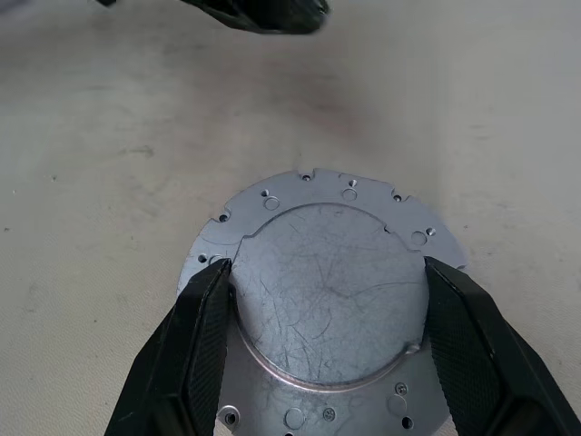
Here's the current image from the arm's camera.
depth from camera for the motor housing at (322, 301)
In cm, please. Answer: ~9.4 centimeters.
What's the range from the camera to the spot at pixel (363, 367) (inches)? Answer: ~3.4 inches.
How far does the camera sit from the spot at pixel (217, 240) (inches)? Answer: ~4.2 inches.
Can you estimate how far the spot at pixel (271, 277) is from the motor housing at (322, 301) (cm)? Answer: ~1.5 centimeters.
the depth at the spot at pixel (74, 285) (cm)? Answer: ~14.0 centimeters.
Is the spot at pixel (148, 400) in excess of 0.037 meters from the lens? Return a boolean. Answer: True
